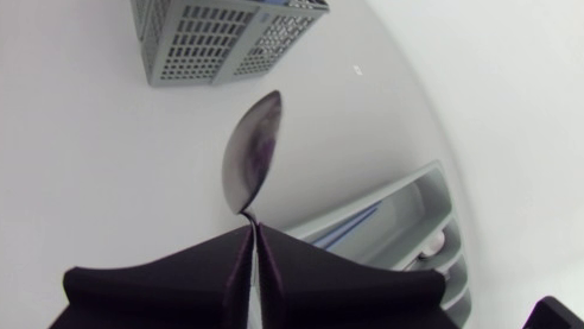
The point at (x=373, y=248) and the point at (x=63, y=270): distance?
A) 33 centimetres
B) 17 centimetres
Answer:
A)
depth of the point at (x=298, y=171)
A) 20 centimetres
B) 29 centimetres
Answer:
B)
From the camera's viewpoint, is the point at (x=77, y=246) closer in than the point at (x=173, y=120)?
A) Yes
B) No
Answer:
A)
